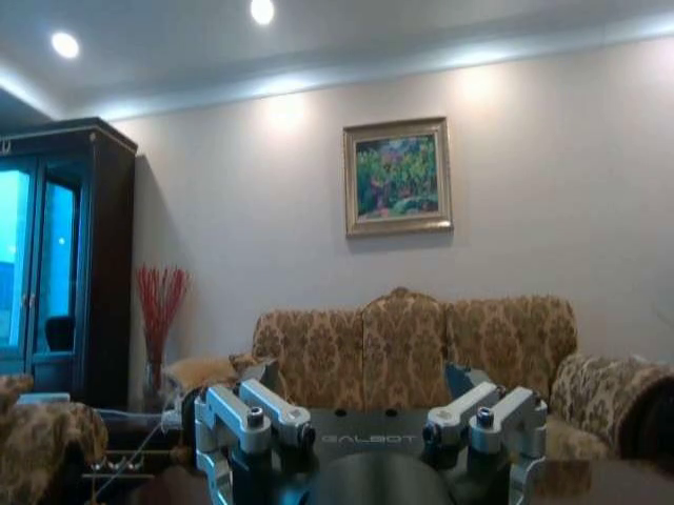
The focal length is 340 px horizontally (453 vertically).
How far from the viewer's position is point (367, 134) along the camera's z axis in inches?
102.11

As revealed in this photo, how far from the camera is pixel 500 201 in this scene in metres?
2.43

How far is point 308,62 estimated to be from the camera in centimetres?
271.6

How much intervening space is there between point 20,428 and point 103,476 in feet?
2.12

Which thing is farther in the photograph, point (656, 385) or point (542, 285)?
point (542, 285)

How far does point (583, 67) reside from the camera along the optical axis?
245.9cm

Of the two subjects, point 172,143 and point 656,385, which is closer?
point 656,385

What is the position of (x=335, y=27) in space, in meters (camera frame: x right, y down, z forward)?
(-0.036, -1.255, 2.500)

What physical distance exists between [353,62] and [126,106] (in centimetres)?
200.8

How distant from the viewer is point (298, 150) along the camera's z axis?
2698 millimetres

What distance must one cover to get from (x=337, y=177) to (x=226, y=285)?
1062mm

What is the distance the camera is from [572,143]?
94.68 inches

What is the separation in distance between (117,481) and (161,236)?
1.51m

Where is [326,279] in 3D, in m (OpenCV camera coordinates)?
(-0.099, 0.130, 2.542)

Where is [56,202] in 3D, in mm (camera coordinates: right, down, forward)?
(-2112, -295, 2514)

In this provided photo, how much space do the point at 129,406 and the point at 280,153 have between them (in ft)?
5.54

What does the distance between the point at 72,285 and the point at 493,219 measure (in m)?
3.02

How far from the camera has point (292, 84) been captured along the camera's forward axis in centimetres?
276.6

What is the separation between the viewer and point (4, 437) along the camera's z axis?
1.17 m

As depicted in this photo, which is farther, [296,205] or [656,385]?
[296,205]

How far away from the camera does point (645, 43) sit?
2.41m
